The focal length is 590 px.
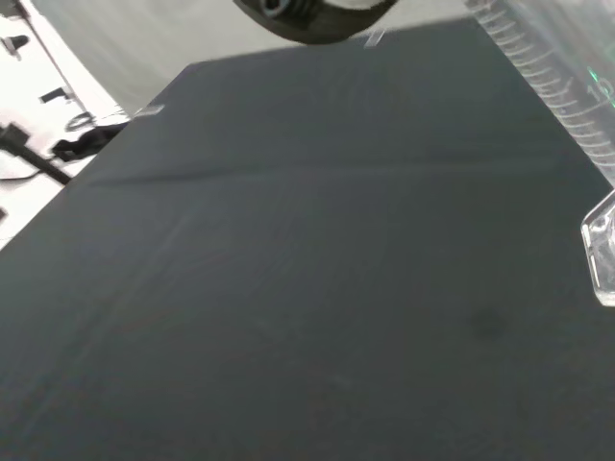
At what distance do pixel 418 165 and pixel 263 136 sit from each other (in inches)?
8.85

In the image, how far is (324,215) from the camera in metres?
0.546

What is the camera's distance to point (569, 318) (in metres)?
0.375

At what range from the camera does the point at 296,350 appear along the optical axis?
42.9cm

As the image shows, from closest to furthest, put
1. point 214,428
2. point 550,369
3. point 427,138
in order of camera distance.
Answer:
1. point 550,369
2. point 214,428
3. point 427,138

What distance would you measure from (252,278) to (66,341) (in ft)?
0.582

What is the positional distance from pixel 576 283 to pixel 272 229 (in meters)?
0.270

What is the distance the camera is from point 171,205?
2.150ft

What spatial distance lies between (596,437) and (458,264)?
15.9cm

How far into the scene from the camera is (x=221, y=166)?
68.7 cm

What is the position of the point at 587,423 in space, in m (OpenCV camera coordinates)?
(0.150, 0.104, 0.320)

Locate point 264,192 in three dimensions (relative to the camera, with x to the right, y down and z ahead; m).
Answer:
(-0.047, -0.041, 0.611)

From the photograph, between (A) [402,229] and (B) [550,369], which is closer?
(B) [550,369]

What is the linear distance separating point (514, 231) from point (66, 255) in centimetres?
46.4

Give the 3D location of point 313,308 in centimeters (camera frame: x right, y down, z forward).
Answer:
(0.3, 6.0, 45.5)

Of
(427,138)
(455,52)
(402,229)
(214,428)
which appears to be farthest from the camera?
(455,52)

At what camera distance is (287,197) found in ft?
1.937

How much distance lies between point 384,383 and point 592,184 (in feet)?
0.764

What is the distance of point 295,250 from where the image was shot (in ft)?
1.705

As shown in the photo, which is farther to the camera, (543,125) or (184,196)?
(184,196)

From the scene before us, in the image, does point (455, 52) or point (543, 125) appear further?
point (455, 52)

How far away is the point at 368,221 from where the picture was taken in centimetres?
51.8

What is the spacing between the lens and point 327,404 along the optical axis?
384 millimetres
